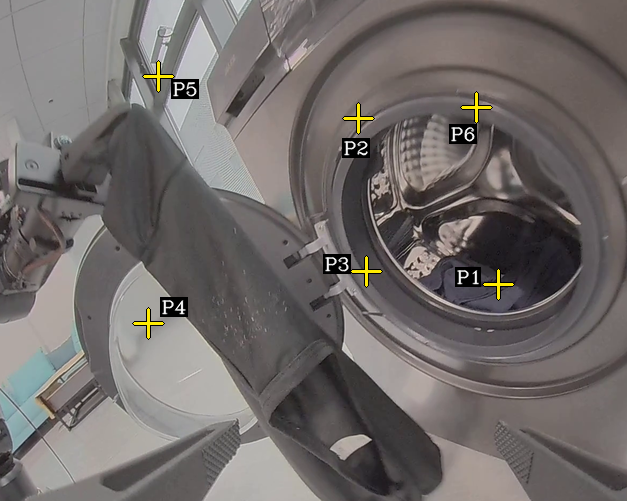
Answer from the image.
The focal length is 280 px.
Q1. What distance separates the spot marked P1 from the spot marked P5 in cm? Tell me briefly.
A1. I'd say 302.0cm.

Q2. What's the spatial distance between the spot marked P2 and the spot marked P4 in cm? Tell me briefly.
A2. Around 40.7cm, point to point.

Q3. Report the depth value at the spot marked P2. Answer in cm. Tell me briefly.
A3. Its depth is about 27.4cm.

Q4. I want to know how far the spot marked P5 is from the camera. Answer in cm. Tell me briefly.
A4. About 221.5cm.

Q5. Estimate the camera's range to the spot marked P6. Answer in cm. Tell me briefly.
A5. I'd estimate 18.1cm.

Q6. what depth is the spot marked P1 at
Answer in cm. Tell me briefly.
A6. About 39.3cm.

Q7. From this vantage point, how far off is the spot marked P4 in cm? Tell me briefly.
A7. 39.7cm.

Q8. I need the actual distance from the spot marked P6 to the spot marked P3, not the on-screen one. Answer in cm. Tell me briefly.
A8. Just about 26.7cm.

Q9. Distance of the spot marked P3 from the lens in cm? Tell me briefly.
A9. Somewhere near 40.0cm.

